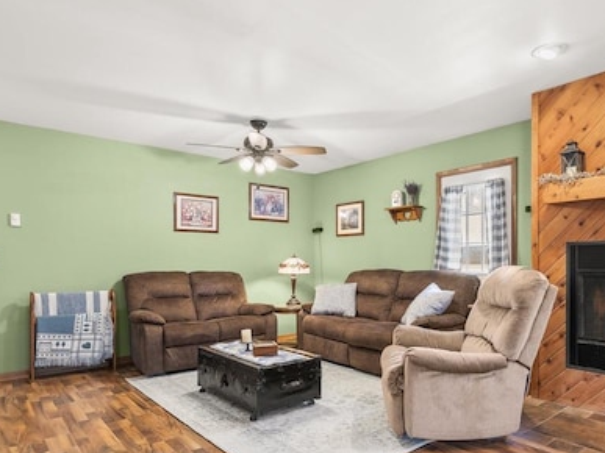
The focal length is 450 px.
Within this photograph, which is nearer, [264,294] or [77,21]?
[77,21]

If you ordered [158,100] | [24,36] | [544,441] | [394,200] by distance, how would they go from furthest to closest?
[394,200] → [158,100] → [24,36] → [544,441]

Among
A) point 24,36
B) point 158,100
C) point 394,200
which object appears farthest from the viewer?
point 394,200

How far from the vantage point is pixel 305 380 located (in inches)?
130

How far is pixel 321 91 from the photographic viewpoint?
374 centimetres

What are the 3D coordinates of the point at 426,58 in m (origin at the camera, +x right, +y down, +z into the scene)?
(0.86, -1.14, 3.10)

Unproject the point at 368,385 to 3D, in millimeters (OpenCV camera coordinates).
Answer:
(605, 1442, 3896)

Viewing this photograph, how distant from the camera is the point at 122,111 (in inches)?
172

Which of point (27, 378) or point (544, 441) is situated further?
point (27, 378)

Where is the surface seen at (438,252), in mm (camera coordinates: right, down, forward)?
(1558, 298, 4919)

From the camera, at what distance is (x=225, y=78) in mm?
3551

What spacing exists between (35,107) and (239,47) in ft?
7.54

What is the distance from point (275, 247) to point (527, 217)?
11.5ft

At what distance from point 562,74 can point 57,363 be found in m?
5.05

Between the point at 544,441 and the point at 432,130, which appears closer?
the point at 544,441

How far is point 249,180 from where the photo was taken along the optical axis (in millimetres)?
6324

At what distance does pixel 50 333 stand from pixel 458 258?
4182mm

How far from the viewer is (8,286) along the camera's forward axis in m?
4.72

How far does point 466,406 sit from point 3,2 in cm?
340

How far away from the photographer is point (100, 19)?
280 cm

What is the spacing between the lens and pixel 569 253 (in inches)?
128

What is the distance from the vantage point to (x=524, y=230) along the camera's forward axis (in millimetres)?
4150

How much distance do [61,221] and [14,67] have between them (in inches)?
75.6
